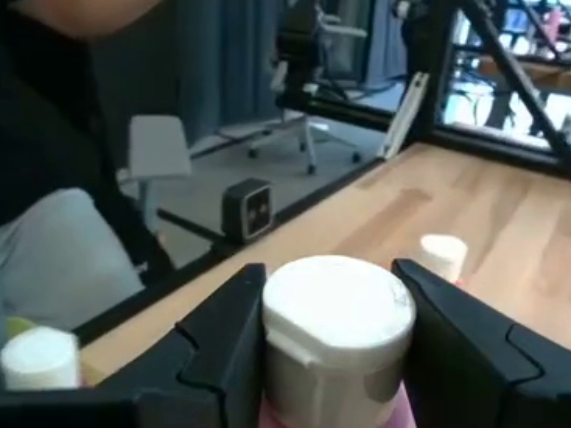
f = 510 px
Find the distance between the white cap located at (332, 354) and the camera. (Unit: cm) 7.8 centimetres
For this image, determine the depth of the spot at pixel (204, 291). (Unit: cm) 41.2 centimetres
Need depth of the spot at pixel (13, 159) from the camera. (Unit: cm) 81.2 centimetres
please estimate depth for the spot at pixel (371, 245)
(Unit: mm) 499 millimetres
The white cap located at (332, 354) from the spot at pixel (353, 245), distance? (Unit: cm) 42.3 centimetres
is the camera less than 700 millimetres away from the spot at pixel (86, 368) Yes
